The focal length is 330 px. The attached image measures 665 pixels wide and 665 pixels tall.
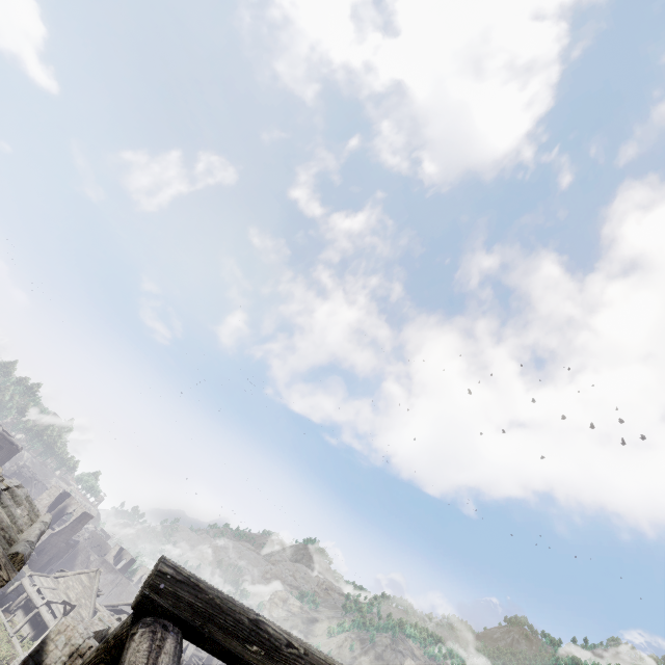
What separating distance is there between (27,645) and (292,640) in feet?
144

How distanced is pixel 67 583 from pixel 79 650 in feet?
97.2

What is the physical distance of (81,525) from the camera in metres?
52.8

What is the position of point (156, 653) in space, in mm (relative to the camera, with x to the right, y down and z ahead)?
(-1389, 2529, 2623)

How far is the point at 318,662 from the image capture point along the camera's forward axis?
11.1 feet

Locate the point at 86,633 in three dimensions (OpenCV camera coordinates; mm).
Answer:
(-10428, 12765, 14109)

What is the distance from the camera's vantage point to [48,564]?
52.6 meters

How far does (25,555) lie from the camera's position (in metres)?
8.77

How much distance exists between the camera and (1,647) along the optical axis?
1055 inches

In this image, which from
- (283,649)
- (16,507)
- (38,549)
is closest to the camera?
(283,649)

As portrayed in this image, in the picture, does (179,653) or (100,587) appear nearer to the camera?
(179,653)

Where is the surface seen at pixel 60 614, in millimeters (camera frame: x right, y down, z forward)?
(-24924, 25877, 30500)

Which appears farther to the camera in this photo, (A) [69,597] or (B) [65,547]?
(B) [65,547]

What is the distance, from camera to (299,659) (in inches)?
130

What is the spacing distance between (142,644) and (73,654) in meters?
17.4

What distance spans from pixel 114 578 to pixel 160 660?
335ft

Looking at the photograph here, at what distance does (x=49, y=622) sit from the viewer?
29391 millimetres

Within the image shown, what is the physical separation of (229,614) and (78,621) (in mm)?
17969

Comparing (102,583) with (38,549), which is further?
(102,583)

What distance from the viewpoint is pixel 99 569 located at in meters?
34.8

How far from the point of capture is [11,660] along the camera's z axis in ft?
87.0

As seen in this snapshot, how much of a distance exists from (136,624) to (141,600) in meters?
0.17

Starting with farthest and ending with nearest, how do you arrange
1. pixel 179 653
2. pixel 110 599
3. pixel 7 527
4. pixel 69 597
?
pixel 110 599
pixel 69 597
pixel 7 527
pixel 179 653
